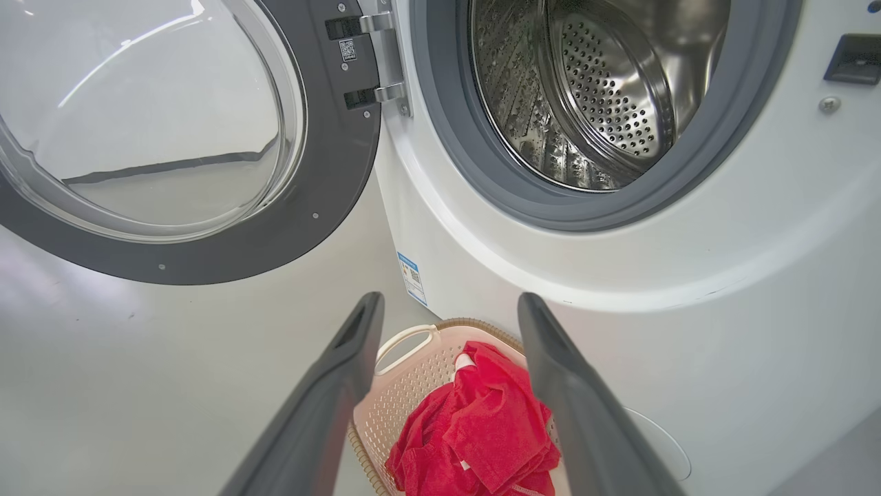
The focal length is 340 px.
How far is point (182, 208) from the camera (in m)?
0.413
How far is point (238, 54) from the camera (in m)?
0.346
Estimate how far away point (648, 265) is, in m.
0.303
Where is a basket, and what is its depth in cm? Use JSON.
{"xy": [420, 370], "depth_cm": 51.7}
